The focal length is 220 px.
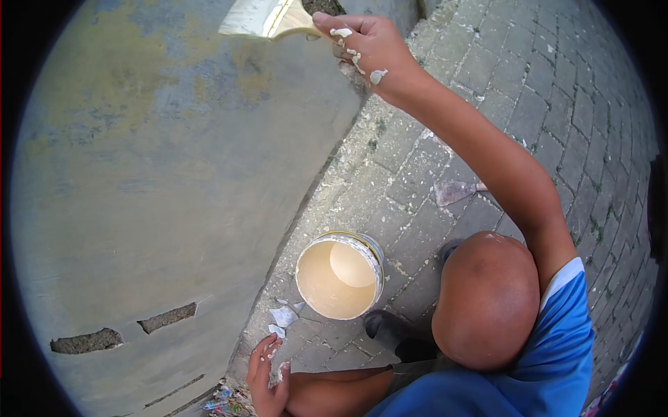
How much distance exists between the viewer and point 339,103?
49.0 centimetres

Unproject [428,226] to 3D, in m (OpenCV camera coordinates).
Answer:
(0.242, 0.046, 0.540)

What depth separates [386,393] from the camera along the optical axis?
0.955 feet

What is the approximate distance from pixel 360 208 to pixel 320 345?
1.763 feet

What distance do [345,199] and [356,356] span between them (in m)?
0.55

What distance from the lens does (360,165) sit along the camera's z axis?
611 millimetres

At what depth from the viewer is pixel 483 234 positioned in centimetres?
18.3

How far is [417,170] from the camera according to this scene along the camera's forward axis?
1.805 ft

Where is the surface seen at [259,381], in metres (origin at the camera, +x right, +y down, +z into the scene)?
(-0.119, 0.259, 0.227)

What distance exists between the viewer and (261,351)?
265 mm

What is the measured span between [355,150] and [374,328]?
549mm

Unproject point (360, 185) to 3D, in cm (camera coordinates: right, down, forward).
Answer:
(6.5, -6.9, 61.8)

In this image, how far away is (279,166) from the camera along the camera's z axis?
0.45 metres

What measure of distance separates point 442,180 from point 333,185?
0.32m

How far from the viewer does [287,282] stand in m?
0.71

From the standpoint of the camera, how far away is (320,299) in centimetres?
52.2
